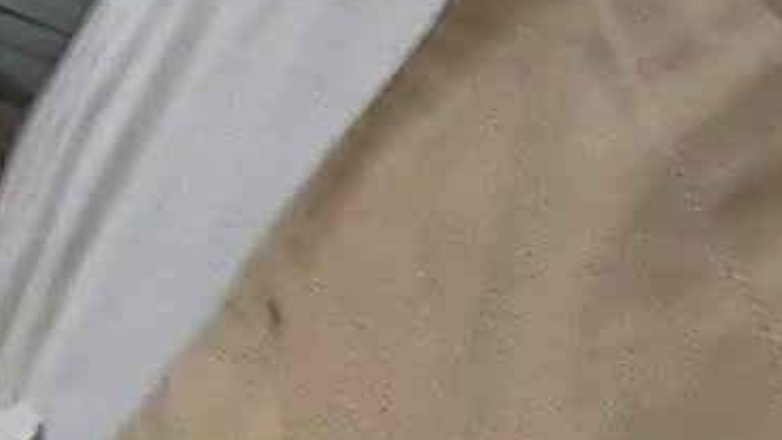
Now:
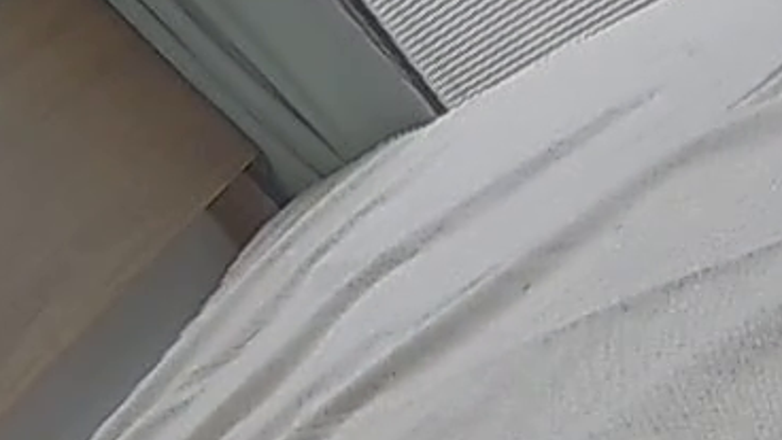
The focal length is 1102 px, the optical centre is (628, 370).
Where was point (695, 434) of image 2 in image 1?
[337, 96]
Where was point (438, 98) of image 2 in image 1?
out of view
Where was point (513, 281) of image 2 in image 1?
[187, 52]
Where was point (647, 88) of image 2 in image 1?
out of view
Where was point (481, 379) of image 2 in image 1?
[168, 166]
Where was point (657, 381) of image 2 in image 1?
[301, 63]
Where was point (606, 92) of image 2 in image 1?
out of view
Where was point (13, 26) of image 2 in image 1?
out of view
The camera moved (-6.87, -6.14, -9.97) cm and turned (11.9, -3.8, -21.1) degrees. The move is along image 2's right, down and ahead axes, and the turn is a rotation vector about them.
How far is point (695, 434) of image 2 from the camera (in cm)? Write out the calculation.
Same point in image 1: (337, 96)
Lens distortion: too large to triangulate
Depth by eye ~ 43.1 cm
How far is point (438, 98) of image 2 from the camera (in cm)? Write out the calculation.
Same point in image 1: out of view, so can't triangulate
Depth by eye ~ 147.5 cm
